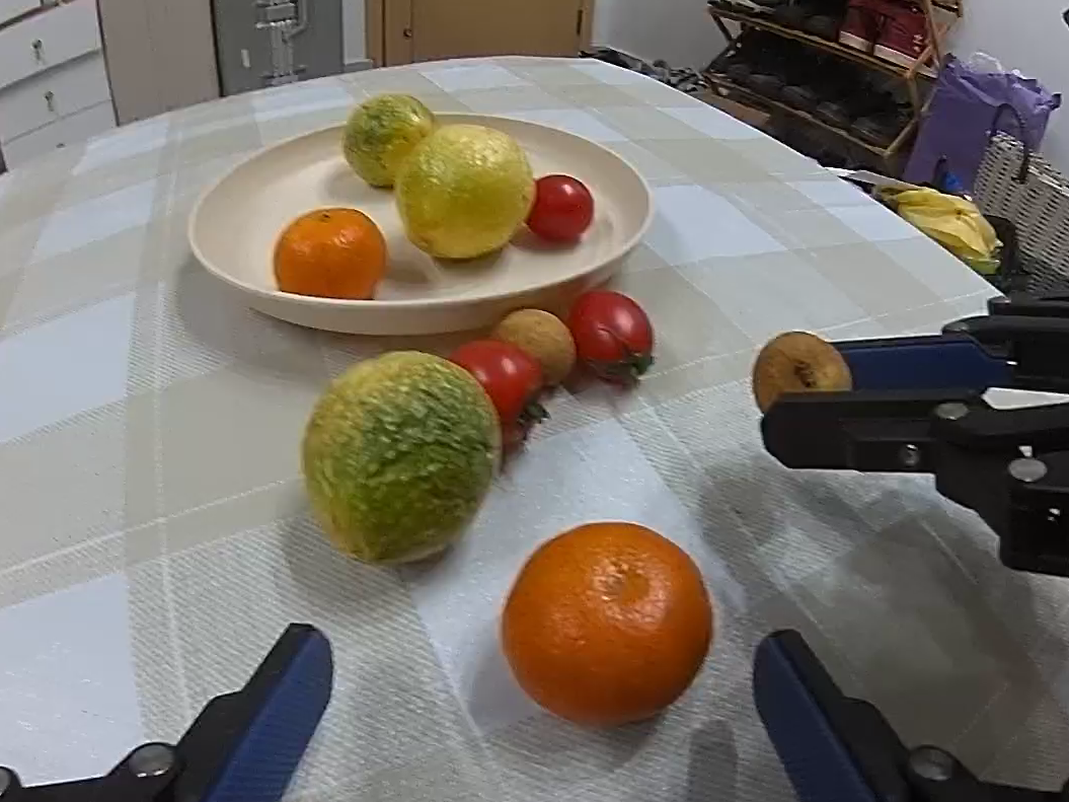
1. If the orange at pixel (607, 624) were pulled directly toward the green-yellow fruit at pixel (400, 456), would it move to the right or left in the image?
left
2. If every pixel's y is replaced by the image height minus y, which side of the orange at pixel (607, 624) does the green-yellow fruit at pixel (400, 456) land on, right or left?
left
